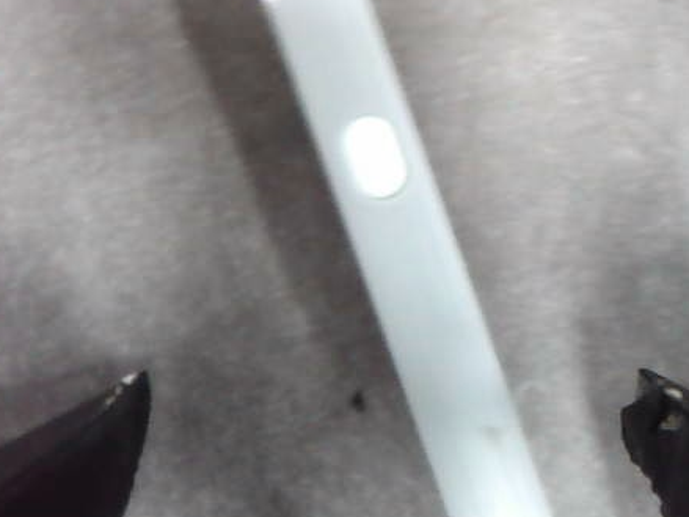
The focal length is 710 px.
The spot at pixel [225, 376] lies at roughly 5.7in from the camera.
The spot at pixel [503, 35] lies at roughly 6.5in from the camera.
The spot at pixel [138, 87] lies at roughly 6.1in from the camera.
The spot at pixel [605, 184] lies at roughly 6.3in from the camera.
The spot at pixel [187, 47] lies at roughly 6.2in from the camera.
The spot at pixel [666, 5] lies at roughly 6.7in from the camera.
